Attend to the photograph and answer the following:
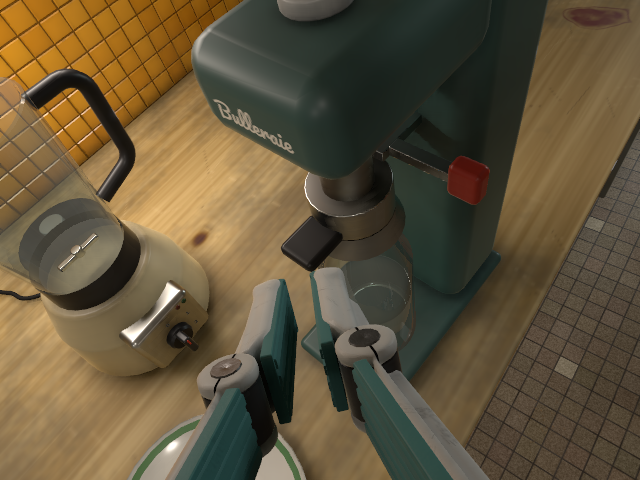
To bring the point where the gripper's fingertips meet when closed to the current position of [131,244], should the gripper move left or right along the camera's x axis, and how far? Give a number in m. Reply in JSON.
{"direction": "left", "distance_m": 0.190}

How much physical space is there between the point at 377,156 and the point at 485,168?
0.07m

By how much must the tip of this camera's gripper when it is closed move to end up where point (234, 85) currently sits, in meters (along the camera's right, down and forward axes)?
(-0.032, -0.098, 0.028)

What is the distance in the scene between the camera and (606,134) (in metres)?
0.59

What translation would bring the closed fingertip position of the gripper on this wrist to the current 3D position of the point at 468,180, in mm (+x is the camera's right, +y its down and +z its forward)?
(91, -64, 87)

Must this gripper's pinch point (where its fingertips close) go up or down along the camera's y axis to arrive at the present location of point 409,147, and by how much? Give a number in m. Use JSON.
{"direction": "up", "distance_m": 0.089}

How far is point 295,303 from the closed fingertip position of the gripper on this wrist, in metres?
0.38

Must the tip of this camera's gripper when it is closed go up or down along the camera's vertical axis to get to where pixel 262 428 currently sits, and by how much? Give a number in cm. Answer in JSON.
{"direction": "down", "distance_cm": 2.1}

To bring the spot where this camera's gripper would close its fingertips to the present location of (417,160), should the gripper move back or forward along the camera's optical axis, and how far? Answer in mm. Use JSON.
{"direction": "forward", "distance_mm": 110}

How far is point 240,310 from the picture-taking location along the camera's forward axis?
1.812 ft

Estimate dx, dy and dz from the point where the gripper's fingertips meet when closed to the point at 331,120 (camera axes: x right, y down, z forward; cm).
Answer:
(1.0, -7.7, 0.7)

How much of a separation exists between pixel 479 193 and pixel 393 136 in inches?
2.70

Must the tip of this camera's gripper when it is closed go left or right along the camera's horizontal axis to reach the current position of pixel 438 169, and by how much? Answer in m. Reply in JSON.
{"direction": "right", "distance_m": 0.078}

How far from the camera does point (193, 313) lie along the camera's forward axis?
0.51 m

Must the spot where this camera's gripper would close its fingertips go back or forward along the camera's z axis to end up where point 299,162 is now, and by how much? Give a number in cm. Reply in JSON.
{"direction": "forward", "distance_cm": 3.6}

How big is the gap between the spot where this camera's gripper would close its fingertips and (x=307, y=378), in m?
0.34

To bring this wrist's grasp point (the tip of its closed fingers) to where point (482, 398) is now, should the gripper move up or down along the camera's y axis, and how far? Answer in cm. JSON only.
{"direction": "down", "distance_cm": 12.6}

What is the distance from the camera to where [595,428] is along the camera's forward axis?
3.910ft

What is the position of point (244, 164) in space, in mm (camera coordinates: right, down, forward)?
(-117, -117, 696)
